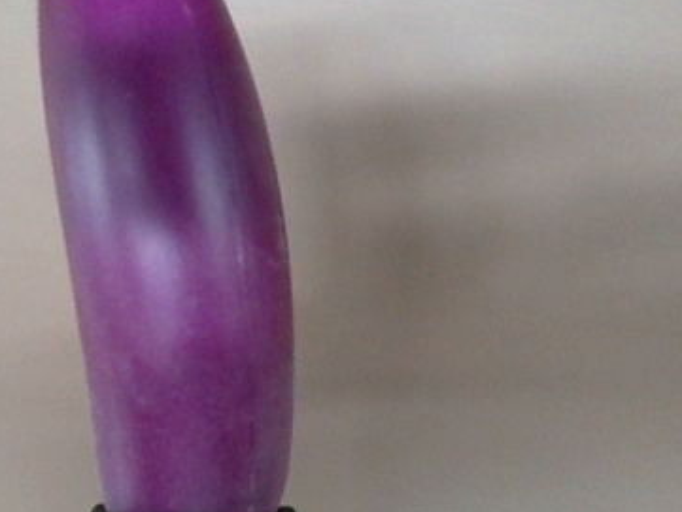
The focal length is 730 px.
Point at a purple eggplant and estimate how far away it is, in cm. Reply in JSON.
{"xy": [167, 186], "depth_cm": 10.7}
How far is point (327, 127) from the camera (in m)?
0.31
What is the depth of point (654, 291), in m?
0.31
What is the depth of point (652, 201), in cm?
29.6
